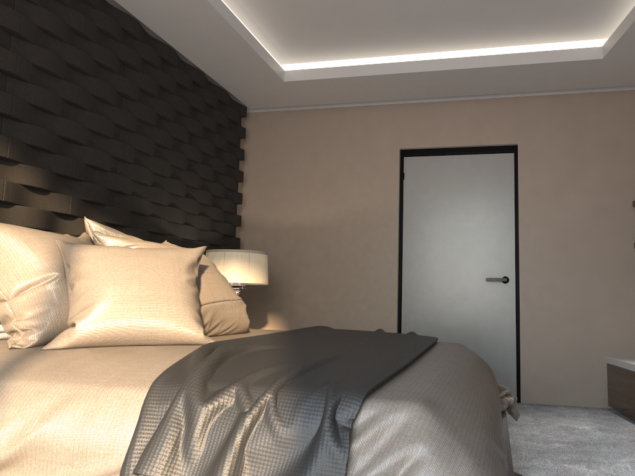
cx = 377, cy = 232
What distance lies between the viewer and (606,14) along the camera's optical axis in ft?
11.8

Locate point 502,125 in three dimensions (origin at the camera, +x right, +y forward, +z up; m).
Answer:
(1.05, 4.58, 0.90)

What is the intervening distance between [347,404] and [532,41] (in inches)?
138

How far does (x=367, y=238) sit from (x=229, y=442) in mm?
3541

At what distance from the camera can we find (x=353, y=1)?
11.5 feet

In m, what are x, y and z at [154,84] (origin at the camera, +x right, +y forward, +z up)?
(-1.46, 3.58, 0.97)

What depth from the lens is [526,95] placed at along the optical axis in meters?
4.56

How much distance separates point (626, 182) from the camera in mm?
4311

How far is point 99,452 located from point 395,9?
10.3 ft

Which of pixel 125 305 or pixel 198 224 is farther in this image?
pixel 198 224

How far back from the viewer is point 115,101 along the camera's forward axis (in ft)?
10.7

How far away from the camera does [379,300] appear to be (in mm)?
4632

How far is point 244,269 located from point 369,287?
1.29 meters

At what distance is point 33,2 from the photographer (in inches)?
105

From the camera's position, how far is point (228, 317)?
233 cm

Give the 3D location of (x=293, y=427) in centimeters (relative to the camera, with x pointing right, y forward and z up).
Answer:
(-19, 122, -44)

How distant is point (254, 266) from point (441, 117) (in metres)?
2.09

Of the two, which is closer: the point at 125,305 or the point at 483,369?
the point at 125,305

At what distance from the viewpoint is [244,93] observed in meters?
4.65

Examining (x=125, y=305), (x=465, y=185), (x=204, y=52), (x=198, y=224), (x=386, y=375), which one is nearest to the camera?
(x=386, y=375)

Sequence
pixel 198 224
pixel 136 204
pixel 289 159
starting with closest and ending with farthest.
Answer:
pixel 136 204, pixel 198 224, pixel 289 159

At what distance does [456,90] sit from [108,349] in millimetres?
3486
